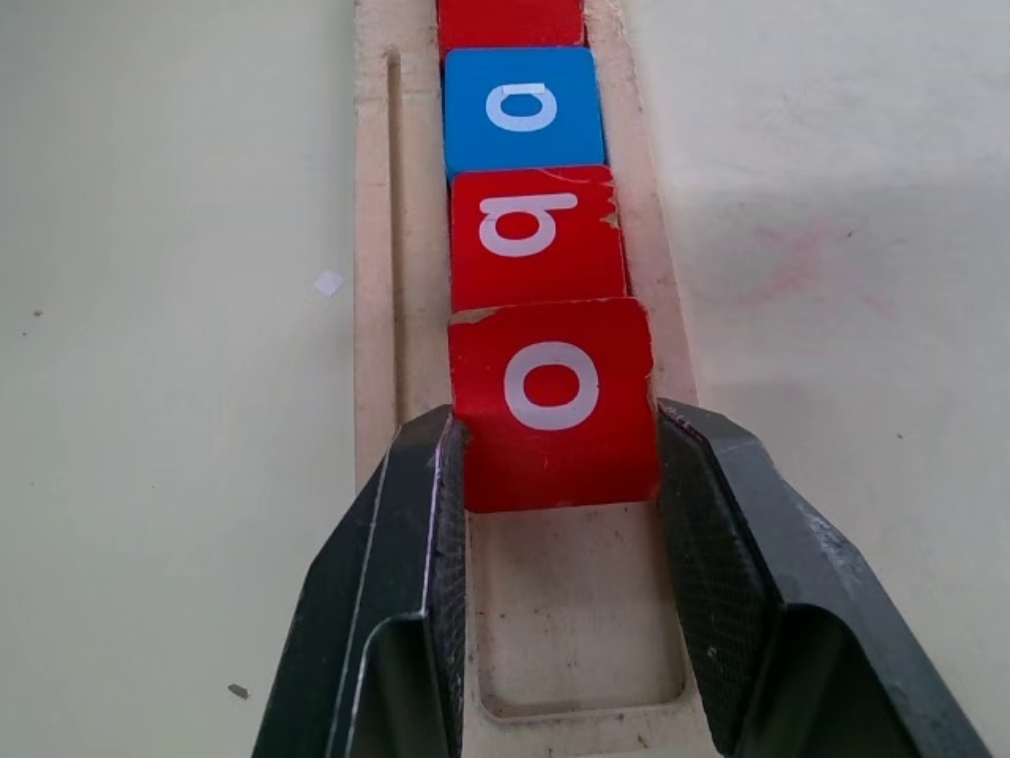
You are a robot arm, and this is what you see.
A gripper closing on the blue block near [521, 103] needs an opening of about 3.0 cm.
